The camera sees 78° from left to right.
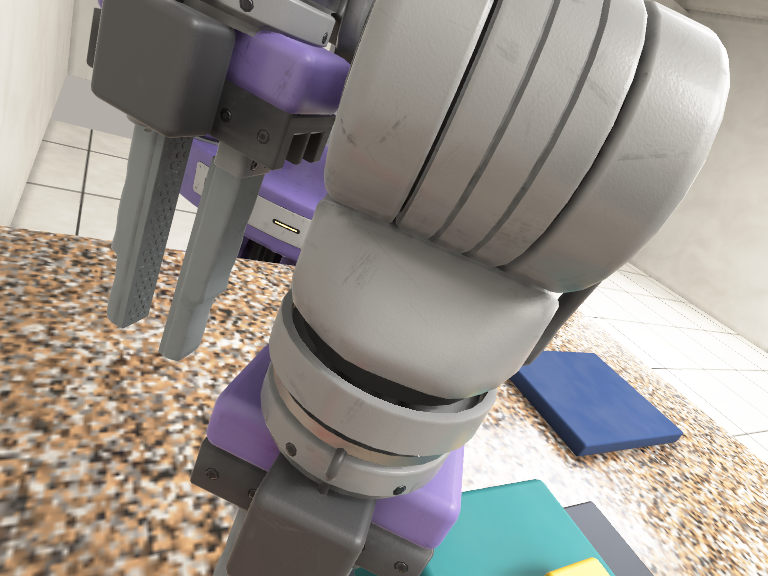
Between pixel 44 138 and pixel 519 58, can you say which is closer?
pixel 519 58

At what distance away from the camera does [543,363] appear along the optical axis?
0.581m

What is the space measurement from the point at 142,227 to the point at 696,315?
20.292 feet

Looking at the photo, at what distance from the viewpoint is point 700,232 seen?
5682 mm

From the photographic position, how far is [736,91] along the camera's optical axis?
18.109 feet

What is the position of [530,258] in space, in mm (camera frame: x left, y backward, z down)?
(-32, -104, -7)

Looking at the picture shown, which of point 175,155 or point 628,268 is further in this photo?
point 628,268

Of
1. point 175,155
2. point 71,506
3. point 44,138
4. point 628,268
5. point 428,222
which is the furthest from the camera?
point 628,268

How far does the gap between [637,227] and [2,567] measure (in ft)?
0.961

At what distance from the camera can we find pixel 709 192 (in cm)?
564.6

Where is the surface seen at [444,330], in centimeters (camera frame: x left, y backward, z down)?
(-1.4, -11.1, 1.0)

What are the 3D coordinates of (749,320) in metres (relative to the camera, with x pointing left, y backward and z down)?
(-4.018, -5.178, 0.357)

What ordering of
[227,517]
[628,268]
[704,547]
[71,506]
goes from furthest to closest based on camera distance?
[628,268] > [704,547] > [227,517] > [71,506]

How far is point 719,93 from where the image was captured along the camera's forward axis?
3.40 inches

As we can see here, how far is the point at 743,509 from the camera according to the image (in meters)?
0.508

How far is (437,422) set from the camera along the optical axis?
0.379ft

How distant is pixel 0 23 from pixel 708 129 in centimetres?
171.3

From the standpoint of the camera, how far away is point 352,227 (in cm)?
11.1

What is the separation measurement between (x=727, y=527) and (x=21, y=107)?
2.314m

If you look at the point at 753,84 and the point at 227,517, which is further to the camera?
the point at 753,84

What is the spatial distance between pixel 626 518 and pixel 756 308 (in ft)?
19.970

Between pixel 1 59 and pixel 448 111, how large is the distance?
5.697 ft

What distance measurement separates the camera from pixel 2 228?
16.75 inches
